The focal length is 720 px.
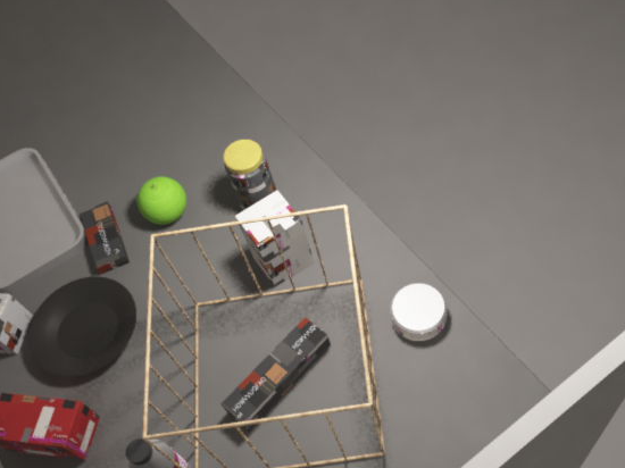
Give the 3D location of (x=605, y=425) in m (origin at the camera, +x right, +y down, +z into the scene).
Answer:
(0.382, 0.250, 0.907)

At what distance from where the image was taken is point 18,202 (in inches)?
52.57

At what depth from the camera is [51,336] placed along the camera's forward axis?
1167mm

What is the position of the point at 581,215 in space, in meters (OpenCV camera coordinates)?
(0.738, -0.052, 1.934)

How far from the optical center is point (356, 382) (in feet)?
3.450

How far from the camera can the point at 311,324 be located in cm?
107.1

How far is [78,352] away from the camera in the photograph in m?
1.148

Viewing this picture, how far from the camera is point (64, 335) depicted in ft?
3.835

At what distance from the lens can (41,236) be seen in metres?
1.285

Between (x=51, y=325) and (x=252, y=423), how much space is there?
1.644 ft

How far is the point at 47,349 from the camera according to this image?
1151mm

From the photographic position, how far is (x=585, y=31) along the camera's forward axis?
2.296 m

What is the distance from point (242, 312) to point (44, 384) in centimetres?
32.1

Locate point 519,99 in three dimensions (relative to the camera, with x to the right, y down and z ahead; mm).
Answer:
(636, -413, 2186)
